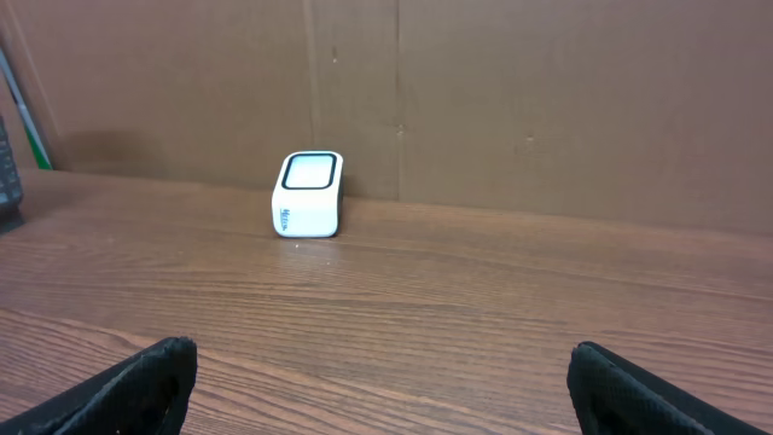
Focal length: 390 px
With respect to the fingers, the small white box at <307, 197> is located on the left.
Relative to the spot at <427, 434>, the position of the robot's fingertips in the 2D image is higher.
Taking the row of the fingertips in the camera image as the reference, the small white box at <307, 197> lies above it.
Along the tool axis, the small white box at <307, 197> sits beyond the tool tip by 0.417 meters.
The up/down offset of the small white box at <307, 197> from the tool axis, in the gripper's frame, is 0.125 meters down.
